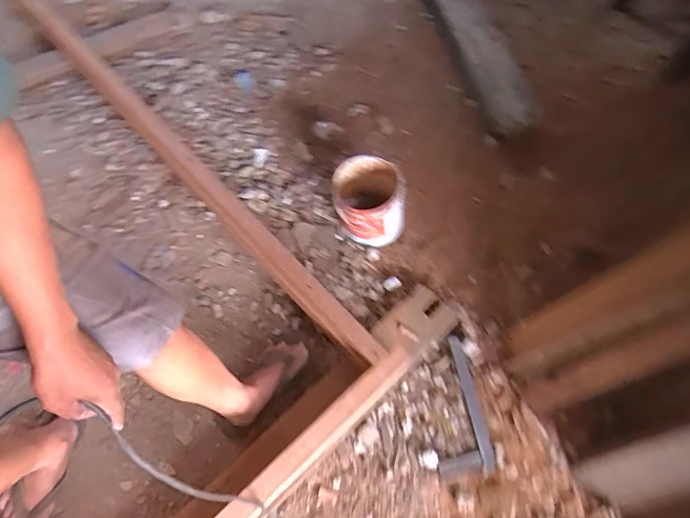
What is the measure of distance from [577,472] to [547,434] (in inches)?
3.70

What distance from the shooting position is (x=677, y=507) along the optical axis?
2.834 ft

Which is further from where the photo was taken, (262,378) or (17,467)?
(262,378)

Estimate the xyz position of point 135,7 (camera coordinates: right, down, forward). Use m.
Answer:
(-0.853, -1.023, 1.816)

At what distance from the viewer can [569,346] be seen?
0.987 m

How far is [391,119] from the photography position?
4.689 ft

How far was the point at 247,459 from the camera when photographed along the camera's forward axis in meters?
1.008

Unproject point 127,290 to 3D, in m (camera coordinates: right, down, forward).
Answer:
(-0.315, 0.045, 0.663)

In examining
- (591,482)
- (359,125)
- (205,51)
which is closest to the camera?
(591,482)

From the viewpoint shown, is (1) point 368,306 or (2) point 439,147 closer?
(1) point 368,306

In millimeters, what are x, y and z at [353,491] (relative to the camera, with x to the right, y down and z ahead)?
(20, 509, 1024)

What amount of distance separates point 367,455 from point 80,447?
2.134 ft

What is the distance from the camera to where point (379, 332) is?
1.160 meters

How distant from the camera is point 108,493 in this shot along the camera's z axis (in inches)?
39.78

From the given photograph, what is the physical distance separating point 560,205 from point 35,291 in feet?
4.104

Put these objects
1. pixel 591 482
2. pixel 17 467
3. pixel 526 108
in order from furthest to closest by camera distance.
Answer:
pixel 526 108, pixel 591 482, pixel 17 467

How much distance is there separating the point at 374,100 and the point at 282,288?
2.418 feet

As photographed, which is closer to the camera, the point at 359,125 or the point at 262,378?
the point at 262,378

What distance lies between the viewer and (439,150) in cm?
138.2

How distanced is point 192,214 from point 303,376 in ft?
1.911

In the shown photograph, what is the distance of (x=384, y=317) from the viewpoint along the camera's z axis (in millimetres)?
1178

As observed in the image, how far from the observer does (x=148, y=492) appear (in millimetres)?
1000

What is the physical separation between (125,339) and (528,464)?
900 millimetres
